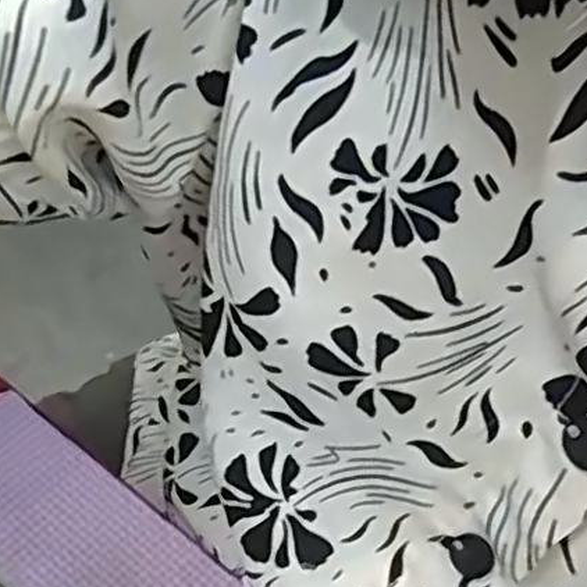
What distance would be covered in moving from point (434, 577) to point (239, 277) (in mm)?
101

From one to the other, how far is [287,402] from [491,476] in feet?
0.214

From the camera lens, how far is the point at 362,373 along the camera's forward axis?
21.3 centimetres

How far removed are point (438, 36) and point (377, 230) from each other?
44mm

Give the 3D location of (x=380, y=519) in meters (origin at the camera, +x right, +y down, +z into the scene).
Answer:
(0.026, 0.067, 0.229)

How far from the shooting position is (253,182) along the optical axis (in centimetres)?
20.9

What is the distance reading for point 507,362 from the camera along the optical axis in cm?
19.4

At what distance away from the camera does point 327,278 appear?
21.2 centimetres

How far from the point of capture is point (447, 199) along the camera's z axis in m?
0.190

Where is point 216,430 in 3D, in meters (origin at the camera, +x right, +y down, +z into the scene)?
(-0.026, 0.045, 0.257)

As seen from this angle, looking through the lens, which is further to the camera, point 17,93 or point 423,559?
point 423,559

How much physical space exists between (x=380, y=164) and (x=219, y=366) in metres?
0.085

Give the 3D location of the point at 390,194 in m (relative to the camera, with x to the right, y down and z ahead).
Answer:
(0.023, -0.023, 0.197)

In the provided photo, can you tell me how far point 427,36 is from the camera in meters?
0.183

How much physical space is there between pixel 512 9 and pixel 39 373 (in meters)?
0.617

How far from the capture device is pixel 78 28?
17.9 centimetres

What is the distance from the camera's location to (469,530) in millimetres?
210

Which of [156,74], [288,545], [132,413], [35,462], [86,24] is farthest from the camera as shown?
[132,413]

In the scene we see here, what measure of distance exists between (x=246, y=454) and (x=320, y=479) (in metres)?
0.027

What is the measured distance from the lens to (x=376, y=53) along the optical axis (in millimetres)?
194

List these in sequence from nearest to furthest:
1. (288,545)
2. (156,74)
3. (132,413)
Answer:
1. (156,74)
2. (288,545)
3. (132,413)

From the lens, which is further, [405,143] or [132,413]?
[132,413]

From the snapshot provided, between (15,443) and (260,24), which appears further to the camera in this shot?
(15,443)
